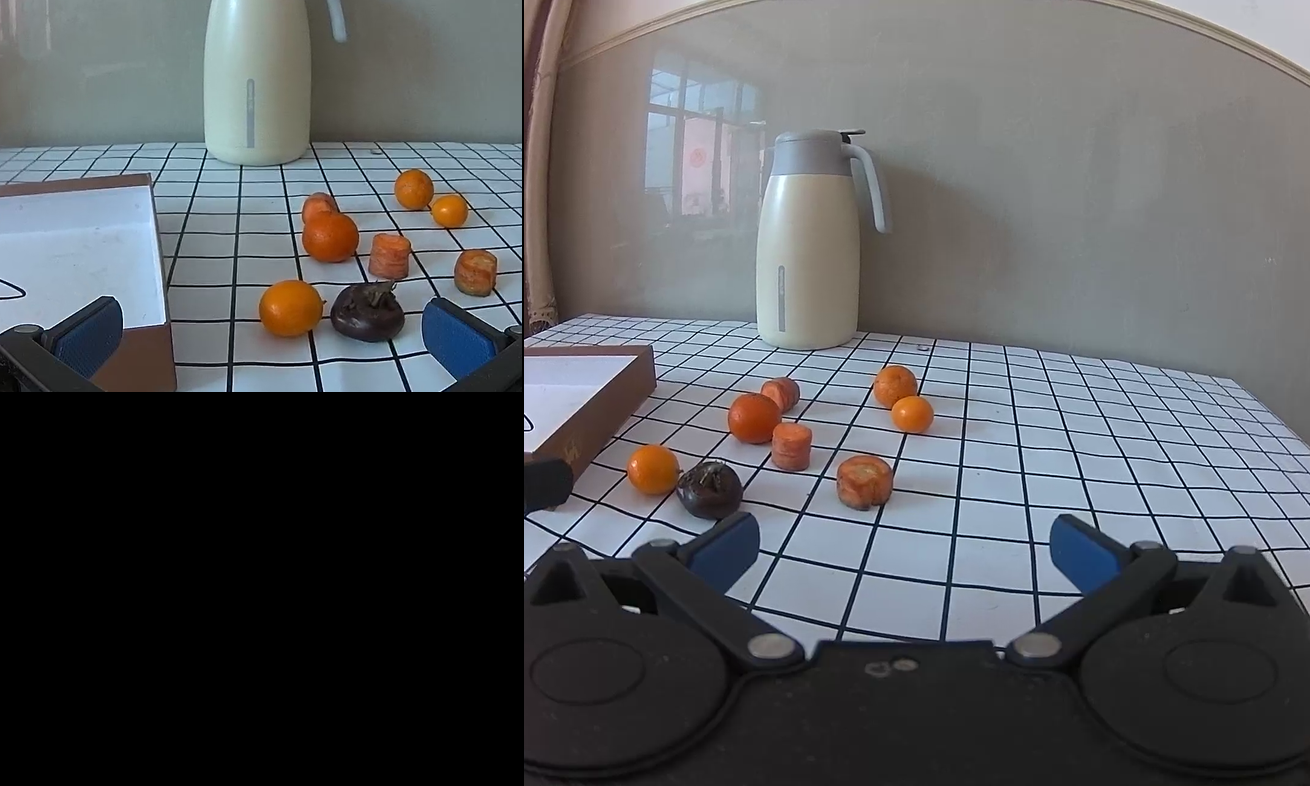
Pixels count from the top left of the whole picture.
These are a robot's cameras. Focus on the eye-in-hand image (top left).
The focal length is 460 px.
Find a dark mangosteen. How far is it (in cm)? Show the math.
Position in the image: (366, 310)
Edges: (329, 315), (402, 310)
Size in pixels = √((402 - 329)² + (315 - 310)²) = 73 px
Actual size ≈ 4.4 cm
Depth = focal length · actual size / size in pixels = 460 · 4.4 / 73 = 27.7 cm
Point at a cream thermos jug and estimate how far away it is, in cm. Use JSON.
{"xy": [259, 56], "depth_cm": 50.6}
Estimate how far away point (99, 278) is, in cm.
31.7
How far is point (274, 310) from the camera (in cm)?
25.7
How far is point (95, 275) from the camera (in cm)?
31.9
